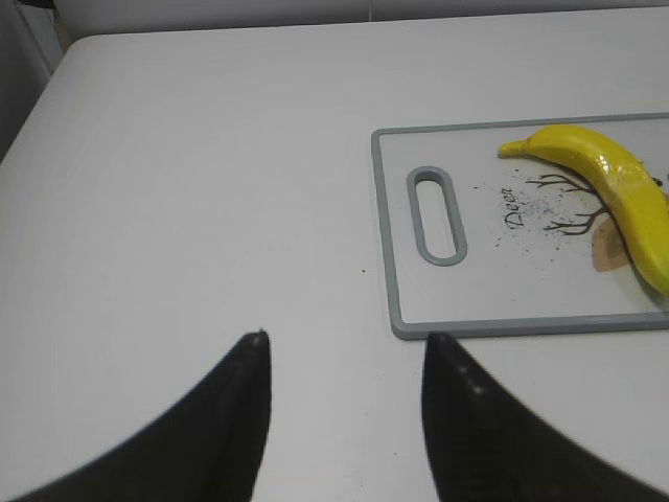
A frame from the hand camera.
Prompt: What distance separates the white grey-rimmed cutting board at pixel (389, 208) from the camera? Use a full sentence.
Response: From the viewpoint of this photo, the white grey-rimmed cutting board at pixel (389, 208) is 44.4 centimetres away.

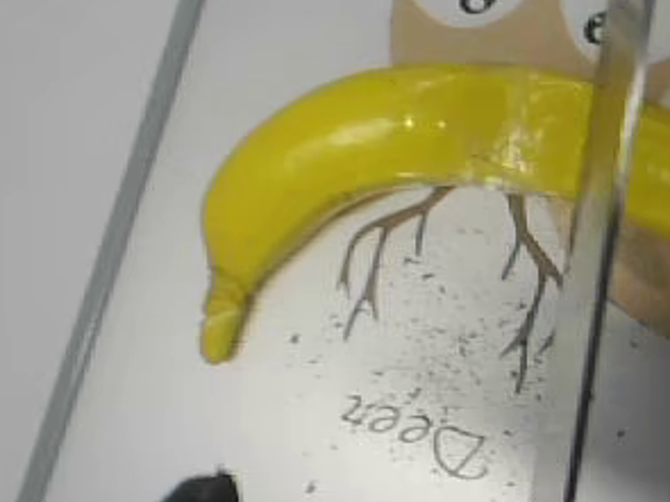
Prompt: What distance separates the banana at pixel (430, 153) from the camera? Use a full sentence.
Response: From the viewpoint of this photo, the banana at pixel (430, 153) is 29.8 centimetres away.

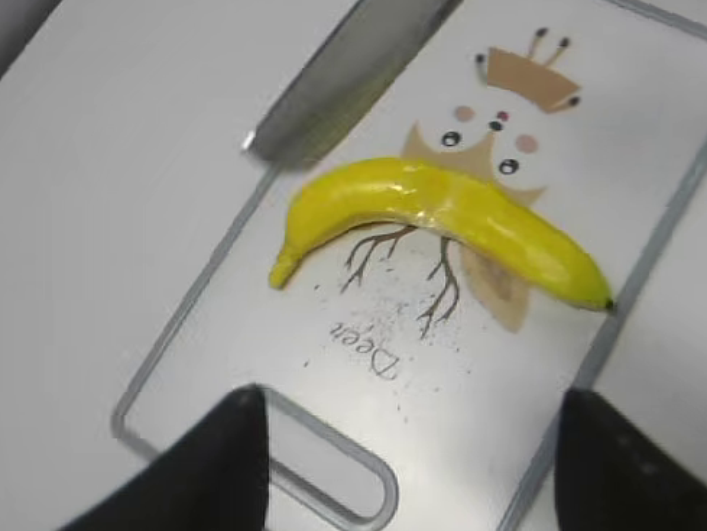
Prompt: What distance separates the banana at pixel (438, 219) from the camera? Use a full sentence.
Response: From the viewpoint of this photo, the banana at pixel (438, 219) is 36.8 centimetres away.

